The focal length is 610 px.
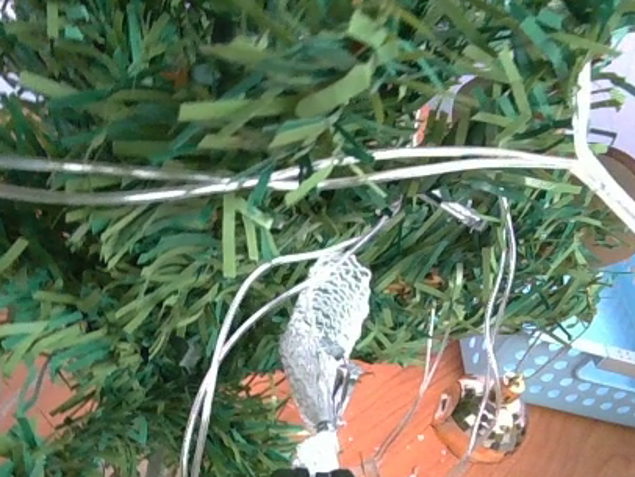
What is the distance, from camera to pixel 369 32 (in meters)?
0.061

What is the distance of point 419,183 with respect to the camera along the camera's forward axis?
11.9cm

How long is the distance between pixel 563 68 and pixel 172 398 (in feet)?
0.377

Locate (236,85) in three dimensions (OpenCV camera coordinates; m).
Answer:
(-0.008, -0.016, 0.064)

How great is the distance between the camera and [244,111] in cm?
6.4

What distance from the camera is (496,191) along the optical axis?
0.129 metres

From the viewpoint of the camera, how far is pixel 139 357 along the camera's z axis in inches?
5.88

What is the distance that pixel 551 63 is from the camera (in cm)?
9.7

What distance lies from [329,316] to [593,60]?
68 millimetres

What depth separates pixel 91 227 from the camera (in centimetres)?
8.7

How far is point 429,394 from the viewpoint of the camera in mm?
432

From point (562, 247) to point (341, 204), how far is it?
0.229 ft

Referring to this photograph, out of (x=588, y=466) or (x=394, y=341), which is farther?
(x=588, y=466)

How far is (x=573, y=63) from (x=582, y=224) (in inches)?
2.95

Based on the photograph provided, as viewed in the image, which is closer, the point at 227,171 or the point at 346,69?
the point at 346,69

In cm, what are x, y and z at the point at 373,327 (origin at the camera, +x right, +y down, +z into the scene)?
(1.6, 2.6, 17.6)

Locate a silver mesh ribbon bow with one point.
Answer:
[324, 319]

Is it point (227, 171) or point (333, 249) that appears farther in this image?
point (333, 249)
